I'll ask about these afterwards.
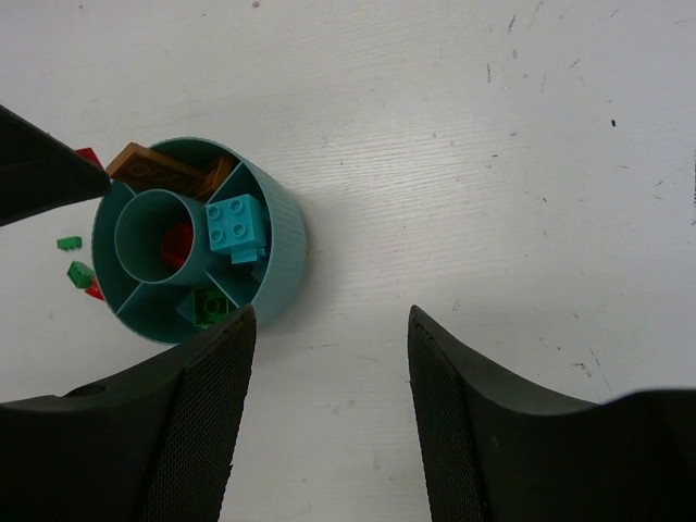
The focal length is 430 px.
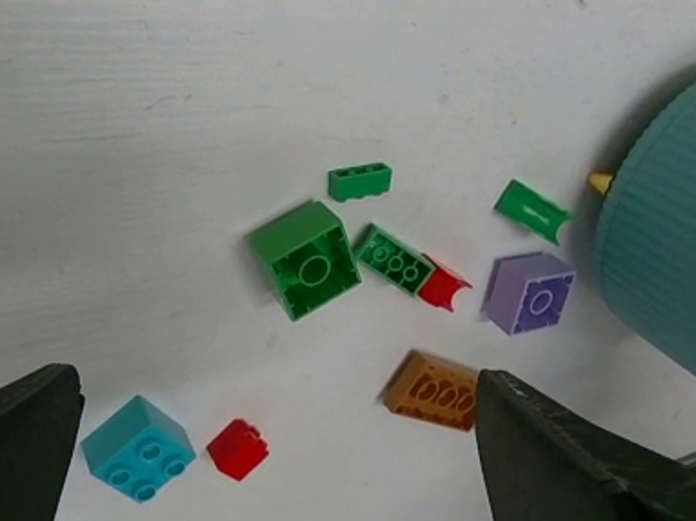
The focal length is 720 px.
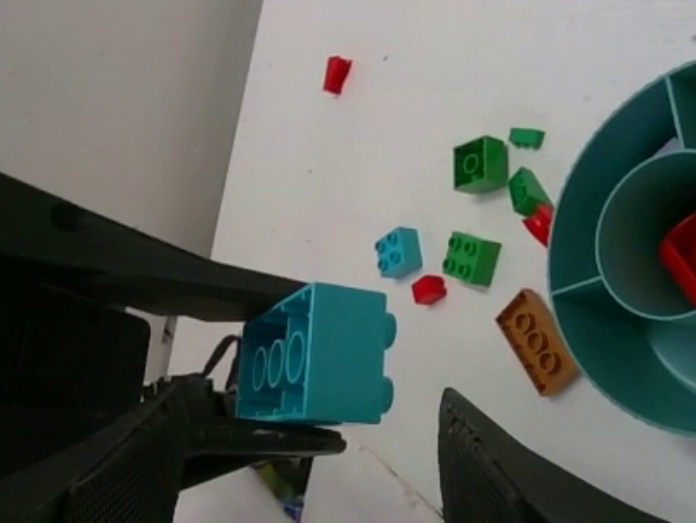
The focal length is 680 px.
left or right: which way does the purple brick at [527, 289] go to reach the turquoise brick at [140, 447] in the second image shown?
Left.
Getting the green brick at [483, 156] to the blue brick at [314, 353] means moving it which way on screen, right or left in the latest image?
Left.
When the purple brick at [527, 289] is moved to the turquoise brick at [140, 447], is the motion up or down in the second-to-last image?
Down.
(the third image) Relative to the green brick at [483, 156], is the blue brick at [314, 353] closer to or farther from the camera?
Closer.
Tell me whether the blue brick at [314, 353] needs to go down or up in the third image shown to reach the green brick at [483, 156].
Up.
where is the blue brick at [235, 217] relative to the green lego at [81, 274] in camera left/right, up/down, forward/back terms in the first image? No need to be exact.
19 cm right, 4 cm up, 14 cm back.
